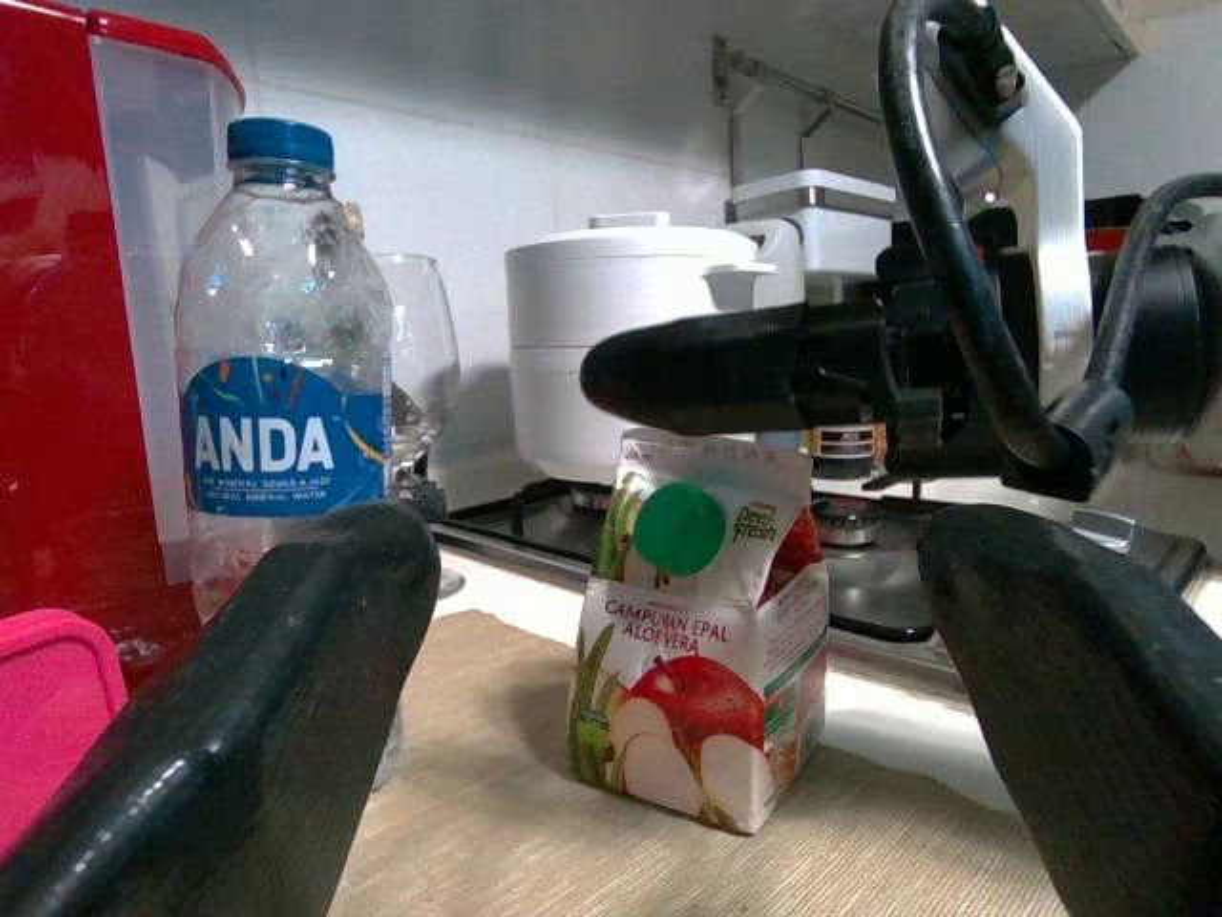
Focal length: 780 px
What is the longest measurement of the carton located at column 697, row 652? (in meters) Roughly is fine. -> about 0.11 m
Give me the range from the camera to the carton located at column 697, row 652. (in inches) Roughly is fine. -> about 9 in
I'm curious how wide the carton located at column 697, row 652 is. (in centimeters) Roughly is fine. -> about 8 cm
